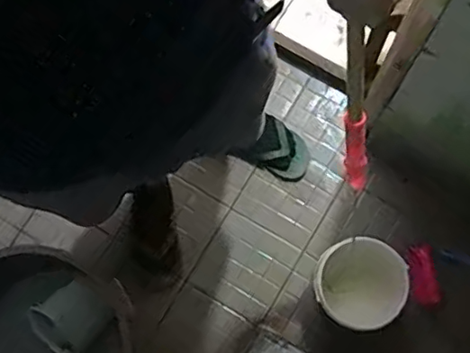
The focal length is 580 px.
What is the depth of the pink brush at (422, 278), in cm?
128.6
